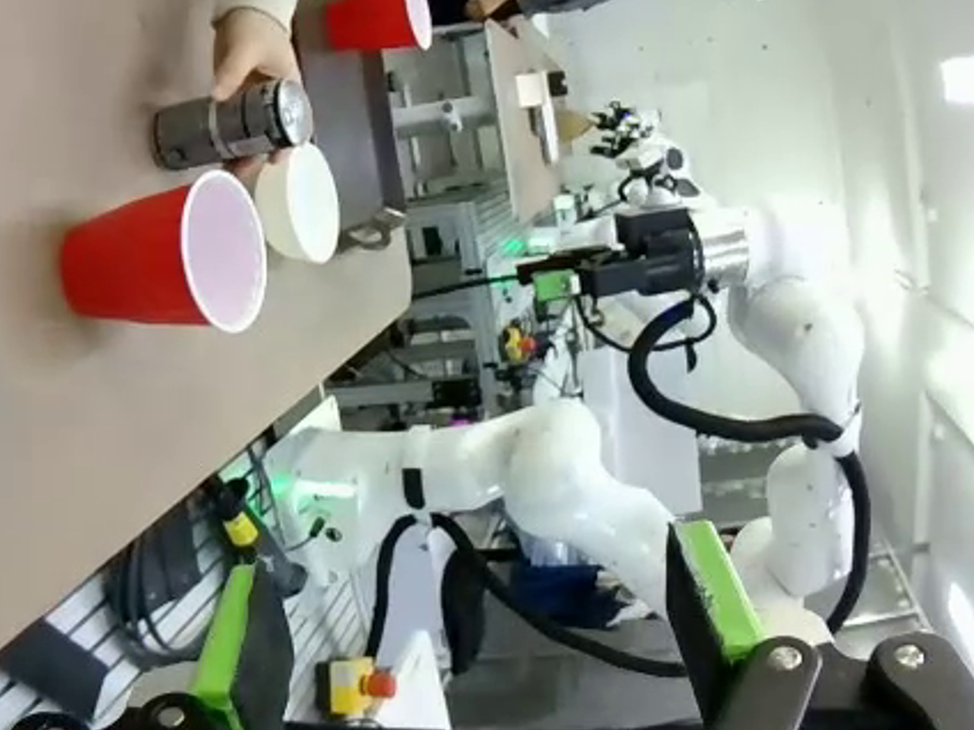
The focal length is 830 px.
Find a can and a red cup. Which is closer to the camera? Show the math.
Can: pixel (269, 115), depth ≈ 58.6 cm
Red cup: pixel (173, 258), depth ≈ 45.0 cm
Compare the depths: 45.0 < 58.6
Answer: red cup
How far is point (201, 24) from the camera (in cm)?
69.5
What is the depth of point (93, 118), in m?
0.55
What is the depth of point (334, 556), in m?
1.06
